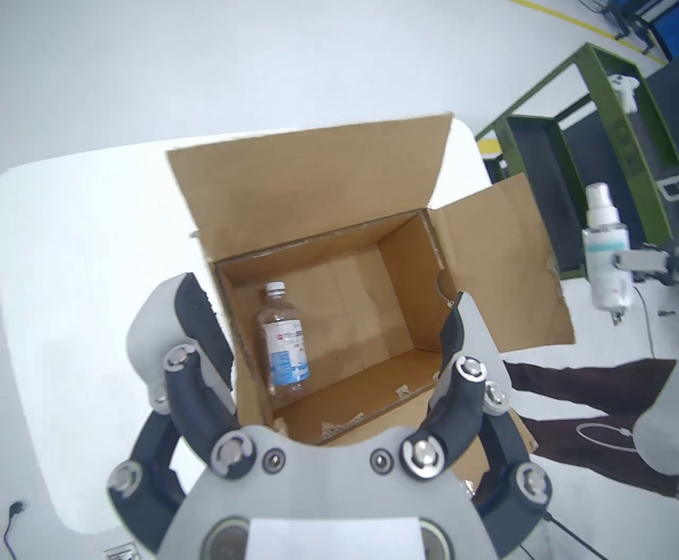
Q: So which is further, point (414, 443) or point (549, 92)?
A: point (549, 92)
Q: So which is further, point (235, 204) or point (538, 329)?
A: point (538, 329)
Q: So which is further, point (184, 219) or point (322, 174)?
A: point (184, 219)
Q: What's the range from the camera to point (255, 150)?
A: 21.5 cm
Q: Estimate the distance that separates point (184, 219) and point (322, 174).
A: 29.5 cm
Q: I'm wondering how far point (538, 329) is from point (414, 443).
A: 36.8 cm
